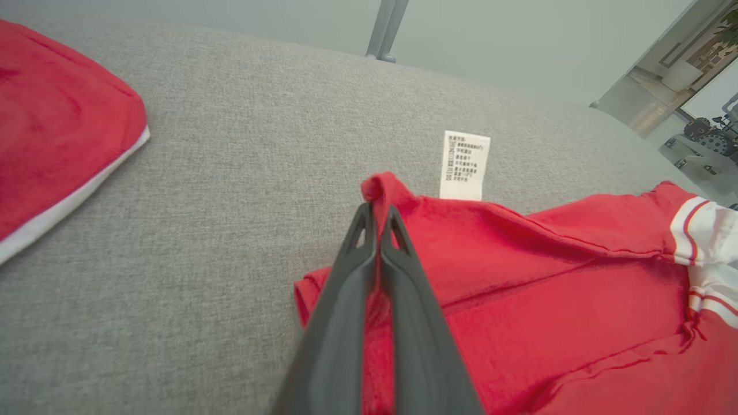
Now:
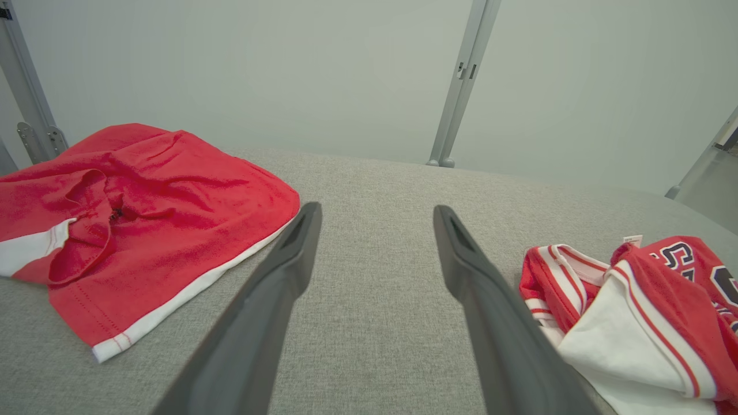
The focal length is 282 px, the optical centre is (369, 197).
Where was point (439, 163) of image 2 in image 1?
[377, 61]
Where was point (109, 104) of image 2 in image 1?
out of view
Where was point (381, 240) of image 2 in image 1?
[314, 185]
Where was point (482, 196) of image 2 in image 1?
[450, 108]
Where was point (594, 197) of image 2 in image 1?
[559, 112]
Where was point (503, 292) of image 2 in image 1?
on the gripper
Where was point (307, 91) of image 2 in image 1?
out of view
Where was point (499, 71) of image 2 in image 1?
out of view
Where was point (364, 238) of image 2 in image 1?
[283, 183]
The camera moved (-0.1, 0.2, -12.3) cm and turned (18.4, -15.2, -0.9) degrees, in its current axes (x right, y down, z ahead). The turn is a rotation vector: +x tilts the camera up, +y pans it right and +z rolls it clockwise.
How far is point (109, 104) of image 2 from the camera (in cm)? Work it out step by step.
Same point in image 1: out of view, so can't triangulate
Estimated depth ~ 62.3 cm
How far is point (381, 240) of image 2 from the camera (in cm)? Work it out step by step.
Same point in image 1: (314, 185)
Lens distortion: small
Corrected for the turn = (314, 185) rotated by (-18.4, 15.2, 0.9) degrees = (389, 277)
Shift in y = 277 - 240 = 37 px
Pixels from centre = 277 - 197 = 80 px
Depth = (focal length * move down - pixels from centre * move ahead) / shift = (282 * 0.2 - 80 * (-12.3)) / 37 = (56.4 - (-984)) / 37 = 1040.4 / 37 = 28.1 cm
